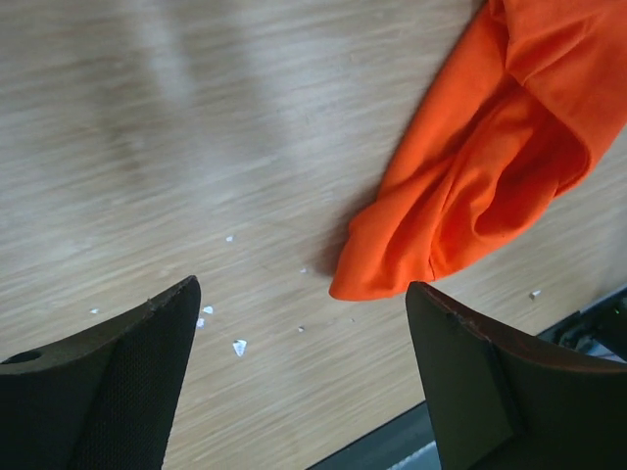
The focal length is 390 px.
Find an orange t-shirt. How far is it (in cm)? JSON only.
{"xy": [490, 157], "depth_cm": 23.3}
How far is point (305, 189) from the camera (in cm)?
22.6
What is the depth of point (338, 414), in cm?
37.9
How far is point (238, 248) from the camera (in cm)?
22.7
